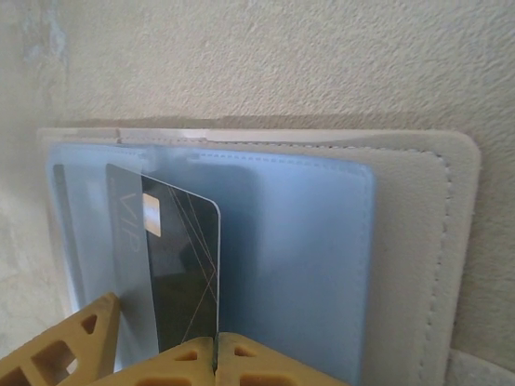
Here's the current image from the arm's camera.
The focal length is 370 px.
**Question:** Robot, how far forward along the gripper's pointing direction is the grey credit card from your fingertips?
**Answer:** around 0.024 metres

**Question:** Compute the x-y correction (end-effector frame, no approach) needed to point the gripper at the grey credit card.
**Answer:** 0.015 metres to the left / 0.024 metres up

